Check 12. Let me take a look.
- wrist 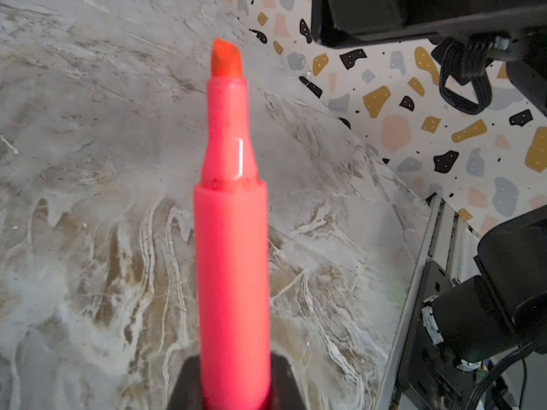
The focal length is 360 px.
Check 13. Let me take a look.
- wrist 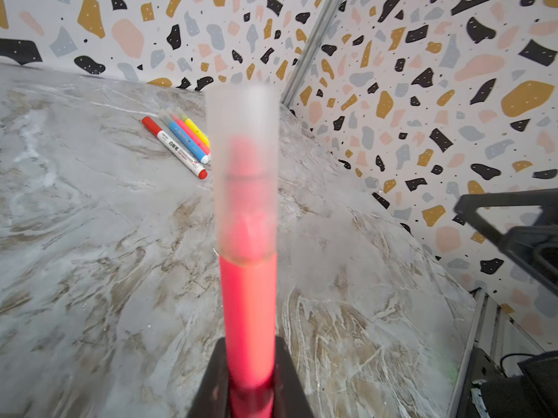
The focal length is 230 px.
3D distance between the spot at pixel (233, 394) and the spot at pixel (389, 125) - 28.4 in.
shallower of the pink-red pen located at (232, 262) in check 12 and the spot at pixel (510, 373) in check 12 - The pink-red pen located at (232, 262) in check 12.
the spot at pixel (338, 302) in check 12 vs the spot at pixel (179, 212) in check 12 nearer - The spot at pixel (179, 212) in check 12.
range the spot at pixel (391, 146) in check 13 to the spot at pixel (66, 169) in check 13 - 27.5 in.
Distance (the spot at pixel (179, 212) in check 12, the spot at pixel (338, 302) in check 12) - 6.4 in.
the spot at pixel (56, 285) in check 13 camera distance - 7.5 in.
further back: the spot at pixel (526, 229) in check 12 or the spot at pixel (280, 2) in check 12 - The spot at pixel (280, 2) in check 12.
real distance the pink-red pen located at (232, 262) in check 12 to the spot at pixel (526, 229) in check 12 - 13.2 in.
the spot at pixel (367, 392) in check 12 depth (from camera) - 11.9 in.
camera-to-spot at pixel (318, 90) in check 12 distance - 27.2 in.
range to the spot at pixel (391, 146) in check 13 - 26.5 in.
